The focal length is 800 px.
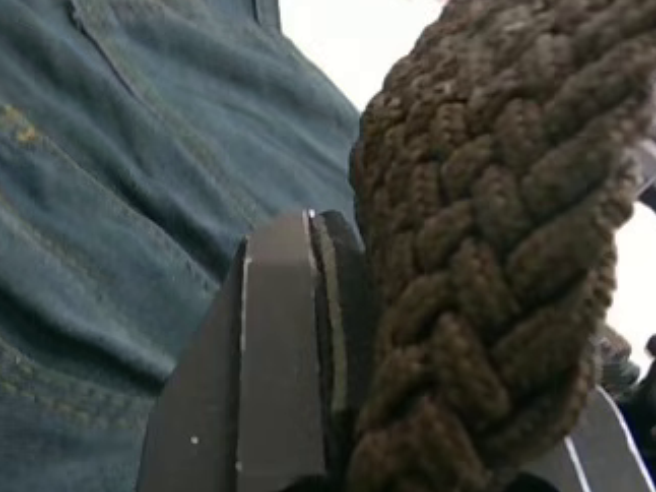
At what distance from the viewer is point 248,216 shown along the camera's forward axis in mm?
292

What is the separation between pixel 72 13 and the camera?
1.061ft

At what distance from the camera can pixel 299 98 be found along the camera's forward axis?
1.351 ft

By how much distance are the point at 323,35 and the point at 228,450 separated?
505 mm

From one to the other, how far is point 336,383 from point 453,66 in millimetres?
29

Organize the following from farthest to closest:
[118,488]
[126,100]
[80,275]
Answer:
1. [126,100]
2. [80,275]
3. [118,488]

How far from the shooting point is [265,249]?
8.0 centimetres

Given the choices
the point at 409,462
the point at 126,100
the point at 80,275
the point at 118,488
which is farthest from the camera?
the point at 126,100

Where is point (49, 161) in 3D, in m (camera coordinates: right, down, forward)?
(-0.087, -0.026, 0.241)

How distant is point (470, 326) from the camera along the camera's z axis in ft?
0.19

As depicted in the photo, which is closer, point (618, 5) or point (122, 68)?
point (618, 5)

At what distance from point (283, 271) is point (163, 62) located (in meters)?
0.30

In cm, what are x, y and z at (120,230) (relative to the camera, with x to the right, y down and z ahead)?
(-6.3, -0.5, 23.6)

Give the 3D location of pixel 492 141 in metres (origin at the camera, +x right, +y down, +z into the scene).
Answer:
(0.013, -0.008, 0.063)

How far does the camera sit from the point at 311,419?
6.3 centimetres

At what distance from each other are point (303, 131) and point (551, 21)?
1.087 feet

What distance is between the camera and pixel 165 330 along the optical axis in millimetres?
219

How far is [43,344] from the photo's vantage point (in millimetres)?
194

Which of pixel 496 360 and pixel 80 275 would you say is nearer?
pixel 496 360

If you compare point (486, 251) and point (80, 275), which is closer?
point (486, 251)

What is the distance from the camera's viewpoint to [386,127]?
0.07 meters

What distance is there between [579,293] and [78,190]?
0.20 meters

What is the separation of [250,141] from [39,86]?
4.02 inches
